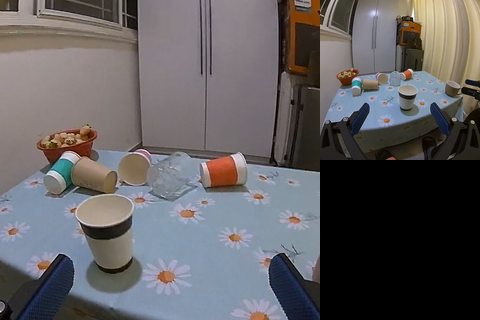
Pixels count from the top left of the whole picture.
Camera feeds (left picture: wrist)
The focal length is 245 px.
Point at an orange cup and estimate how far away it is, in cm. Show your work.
Position in the image: (223, 169)
Edge pixels: (200, 173), (246, 168)
Apparent size = sqrt((246 - 200)^2 + (173 - 168)^2) = 46 px
Real size: about 9.8 cm
Distance from the camera = focal length * real size / apparent size = 245 * 9.8 / 46 = 52.2 cm
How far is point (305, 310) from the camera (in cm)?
7.0
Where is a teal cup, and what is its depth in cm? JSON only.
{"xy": [60, 173], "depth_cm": 49.6}
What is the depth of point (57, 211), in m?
0.451
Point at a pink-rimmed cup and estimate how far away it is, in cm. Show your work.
Position in the image: (134, 167)
Edge pixels: (129, 185), (140, 149)
Apparent size = sqrt((140 - 129)^2 + (185 - 149)^2) = 38 px
Real size: about 8.4 cm
Distance from the camera = focal length * real size / apparent size = 245 * 8.4 / 38 = 54.2 cm
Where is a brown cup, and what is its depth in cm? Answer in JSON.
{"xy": [94, 173], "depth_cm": 49.4}
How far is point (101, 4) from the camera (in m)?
1.149
